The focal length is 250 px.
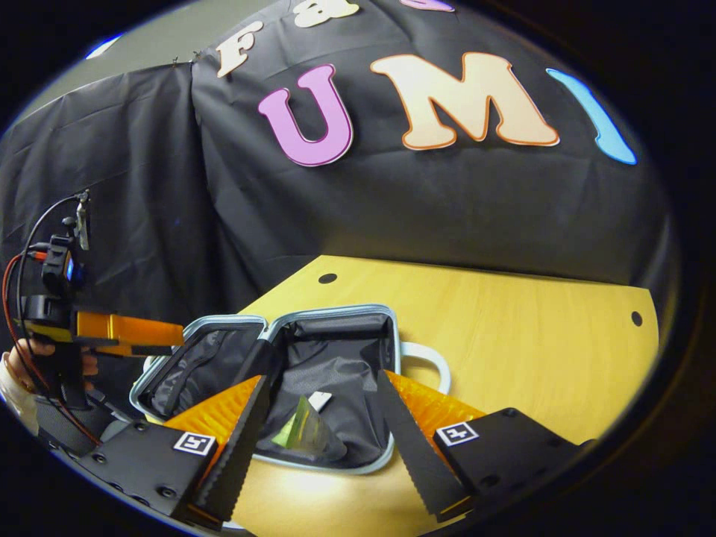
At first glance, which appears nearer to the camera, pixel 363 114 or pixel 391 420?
pixel 391 420

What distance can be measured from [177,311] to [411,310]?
96.9 cm

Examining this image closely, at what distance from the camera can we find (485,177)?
45.4 cm

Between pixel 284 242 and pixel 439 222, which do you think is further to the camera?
pixel 284 242

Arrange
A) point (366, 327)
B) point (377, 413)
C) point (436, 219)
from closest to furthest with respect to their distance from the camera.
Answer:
point (377, 413) → point (366, 327) → point (436, 219)

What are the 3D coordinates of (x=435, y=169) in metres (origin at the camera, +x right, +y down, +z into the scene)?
(0.191, -0.260, 0.500)

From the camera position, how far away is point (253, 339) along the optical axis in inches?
16.71

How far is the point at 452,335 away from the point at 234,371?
0.409m

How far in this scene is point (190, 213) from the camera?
798 millimetres

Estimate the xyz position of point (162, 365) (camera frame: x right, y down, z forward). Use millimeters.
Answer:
(-402, 236, 340)

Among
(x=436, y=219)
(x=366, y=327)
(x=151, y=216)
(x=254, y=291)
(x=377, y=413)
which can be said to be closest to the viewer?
(x=377, y=413)

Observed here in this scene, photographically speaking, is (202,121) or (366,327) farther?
(202,121)

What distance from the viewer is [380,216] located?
64.0 centimetres

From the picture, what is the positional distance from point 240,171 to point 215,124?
294 millimetres

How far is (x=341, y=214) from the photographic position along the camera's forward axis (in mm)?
691

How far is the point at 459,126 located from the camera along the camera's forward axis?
416 millimetres

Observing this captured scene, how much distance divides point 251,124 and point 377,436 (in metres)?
0.978

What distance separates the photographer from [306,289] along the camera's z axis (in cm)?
67.1

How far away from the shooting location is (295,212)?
761 millimetres

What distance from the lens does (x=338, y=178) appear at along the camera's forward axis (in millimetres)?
624

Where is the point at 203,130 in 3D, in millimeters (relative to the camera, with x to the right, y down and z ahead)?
(-628, -707, 715)

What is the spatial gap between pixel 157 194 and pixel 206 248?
357 mm

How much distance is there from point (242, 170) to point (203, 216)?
303 millimetres
